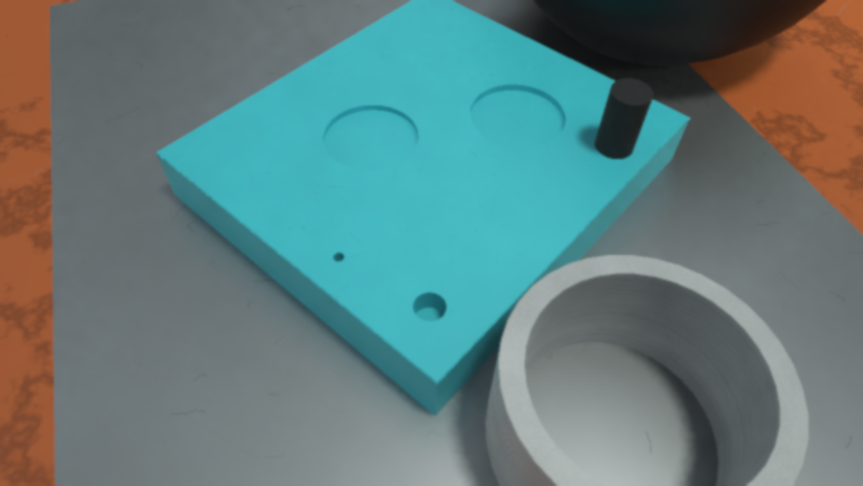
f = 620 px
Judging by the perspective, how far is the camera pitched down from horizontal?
52 deg

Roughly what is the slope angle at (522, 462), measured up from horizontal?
90 deg

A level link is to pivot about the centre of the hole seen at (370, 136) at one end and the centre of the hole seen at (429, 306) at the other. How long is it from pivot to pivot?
9.4 centimeters

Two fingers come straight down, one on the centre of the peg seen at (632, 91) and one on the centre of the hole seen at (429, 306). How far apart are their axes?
12.0 centimeters

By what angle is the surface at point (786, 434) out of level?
1 deg

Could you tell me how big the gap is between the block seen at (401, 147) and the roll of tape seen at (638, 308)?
0.7 centimeters

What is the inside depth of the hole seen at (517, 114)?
0.4 centimeters

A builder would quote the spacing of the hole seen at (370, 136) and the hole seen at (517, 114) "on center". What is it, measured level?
7.0 centimeters

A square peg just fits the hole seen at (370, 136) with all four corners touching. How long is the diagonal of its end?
4.3 centimeters

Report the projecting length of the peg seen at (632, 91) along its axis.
3.0 centimeters

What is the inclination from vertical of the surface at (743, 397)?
0 deg

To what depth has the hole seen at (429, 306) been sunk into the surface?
1.1 centimeters

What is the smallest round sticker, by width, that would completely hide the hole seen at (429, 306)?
1.2 centimeters

